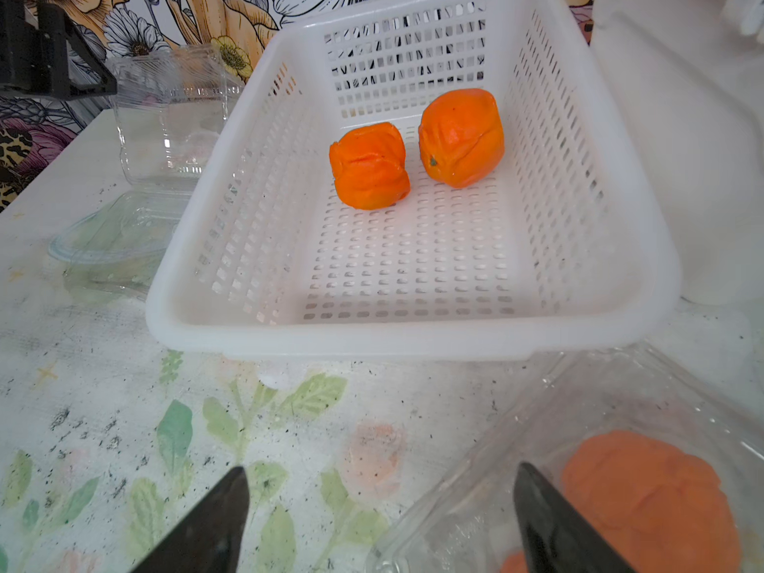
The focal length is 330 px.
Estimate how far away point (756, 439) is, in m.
0.187
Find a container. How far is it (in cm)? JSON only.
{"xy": [511, 267], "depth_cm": 27.0}
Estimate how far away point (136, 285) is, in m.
0.353
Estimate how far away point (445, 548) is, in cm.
19.0
